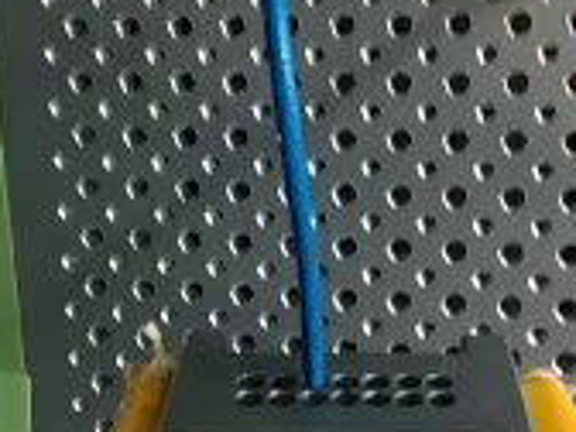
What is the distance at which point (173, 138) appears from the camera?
1.263 ft

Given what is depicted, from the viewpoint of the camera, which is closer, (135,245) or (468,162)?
(468,162)

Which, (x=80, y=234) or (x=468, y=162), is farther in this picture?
(x=80, y=234)

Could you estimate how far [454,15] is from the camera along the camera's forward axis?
35.0 cm

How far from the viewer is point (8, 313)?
41.9cm

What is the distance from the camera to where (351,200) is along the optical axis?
14.77 inches

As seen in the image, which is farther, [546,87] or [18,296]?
[18,296]

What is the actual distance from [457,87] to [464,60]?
0.41 inches

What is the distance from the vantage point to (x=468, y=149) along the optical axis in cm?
35.7

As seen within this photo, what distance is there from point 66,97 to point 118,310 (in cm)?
8.4

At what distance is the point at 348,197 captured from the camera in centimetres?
37.6

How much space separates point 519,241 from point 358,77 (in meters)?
0.08

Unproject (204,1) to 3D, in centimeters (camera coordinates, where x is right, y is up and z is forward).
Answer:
(-3.0, 7.7, 37.5)

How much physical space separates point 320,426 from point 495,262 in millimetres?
264

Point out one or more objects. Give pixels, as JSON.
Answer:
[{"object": "connector", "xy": [354, 409]}, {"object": "thin blue cable", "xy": [289, 159]}]

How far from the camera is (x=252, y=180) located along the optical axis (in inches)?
14.96

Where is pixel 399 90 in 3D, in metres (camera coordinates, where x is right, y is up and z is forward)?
(0.039, 0.044, 0.362)

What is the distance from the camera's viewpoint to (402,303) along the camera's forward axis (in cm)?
37.8
